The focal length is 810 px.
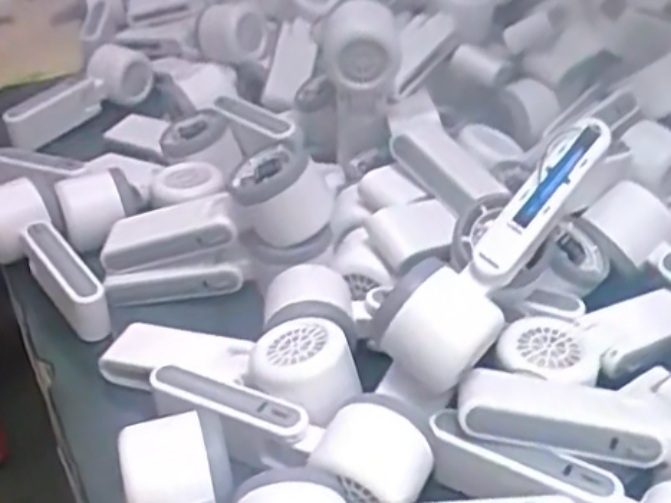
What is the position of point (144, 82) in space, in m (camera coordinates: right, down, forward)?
(-0.189, -0.167, 0.798)

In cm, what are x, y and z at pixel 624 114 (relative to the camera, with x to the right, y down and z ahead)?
(22.1, -10.5, 63.3)

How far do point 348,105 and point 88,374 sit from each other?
27.3 centimetres

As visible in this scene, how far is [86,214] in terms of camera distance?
2.036 ft

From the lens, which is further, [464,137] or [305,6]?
[305,6]

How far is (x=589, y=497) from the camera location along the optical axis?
0.40 meters

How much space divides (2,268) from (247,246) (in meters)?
0.19

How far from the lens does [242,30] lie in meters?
0.78

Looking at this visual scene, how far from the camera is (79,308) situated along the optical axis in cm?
53.1

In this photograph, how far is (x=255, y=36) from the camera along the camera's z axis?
809mm

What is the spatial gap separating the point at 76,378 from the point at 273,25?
1.421ft

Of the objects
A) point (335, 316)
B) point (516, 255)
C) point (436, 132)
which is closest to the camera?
point (516, 255)

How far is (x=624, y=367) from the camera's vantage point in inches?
19.32

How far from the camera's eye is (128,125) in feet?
2.35

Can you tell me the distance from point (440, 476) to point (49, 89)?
0.50 meters

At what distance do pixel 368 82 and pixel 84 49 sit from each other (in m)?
0.36

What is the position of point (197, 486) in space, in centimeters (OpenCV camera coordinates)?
(-6.9, 11.8, 40.5)

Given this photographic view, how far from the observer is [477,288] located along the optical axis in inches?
17.53

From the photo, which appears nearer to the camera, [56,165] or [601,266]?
[601,266]

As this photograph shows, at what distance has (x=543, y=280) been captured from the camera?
1.719 feet

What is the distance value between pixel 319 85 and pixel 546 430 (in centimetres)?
37.1

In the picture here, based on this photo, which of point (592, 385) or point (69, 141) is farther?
point (69, 141)

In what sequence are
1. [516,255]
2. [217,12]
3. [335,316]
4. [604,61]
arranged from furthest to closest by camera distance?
[217,12] → [604,61] → [335,316] → [516,255]
